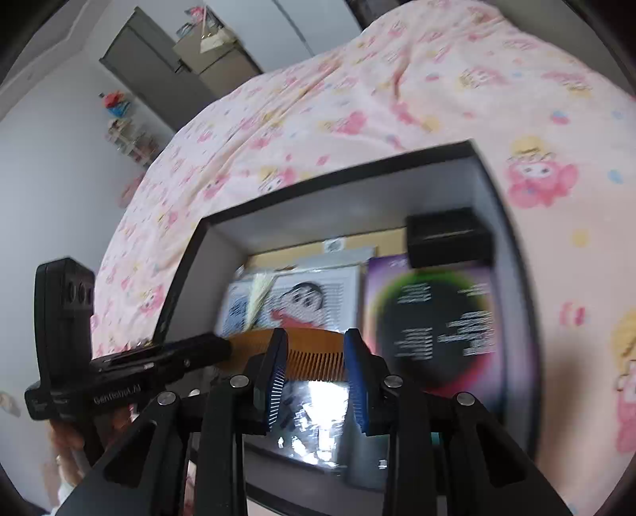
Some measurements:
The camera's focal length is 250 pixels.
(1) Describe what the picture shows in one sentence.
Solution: A black gripper with blue-tipped jaws holds a brown comb over an open box of assorted items, which sits on a pink patterned bedspread.
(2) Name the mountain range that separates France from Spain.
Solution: The Pyrenees
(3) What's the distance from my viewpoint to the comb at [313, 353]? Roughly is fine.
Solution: 15 cm
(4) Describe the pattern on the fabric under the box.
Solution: Pink cartoon characters and small colored spots
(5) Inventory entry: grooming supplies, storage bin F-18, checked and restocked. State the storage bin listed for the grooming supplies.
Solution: F-18
